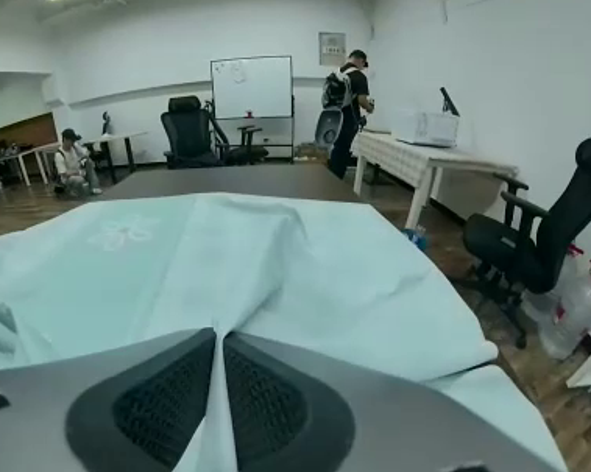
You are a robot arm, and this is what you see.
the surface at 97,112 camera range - 2.9 m
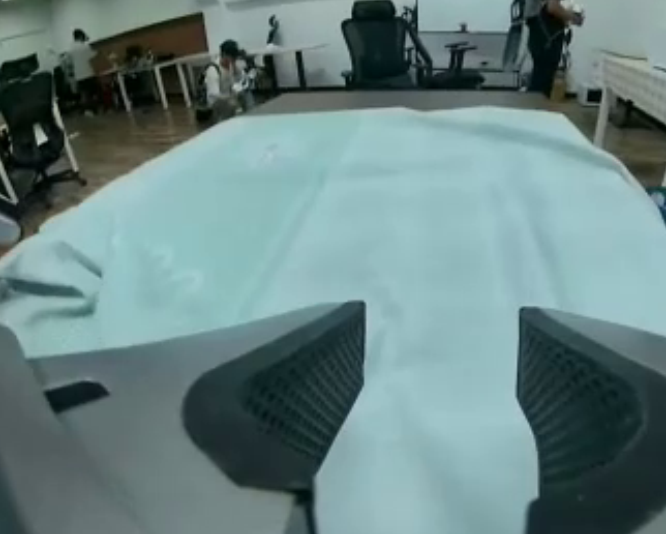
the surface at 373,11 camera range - 1.8 m
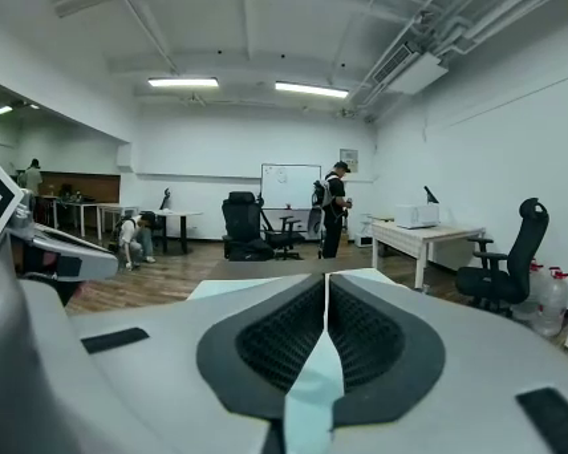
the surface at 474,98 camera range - 1.4 m
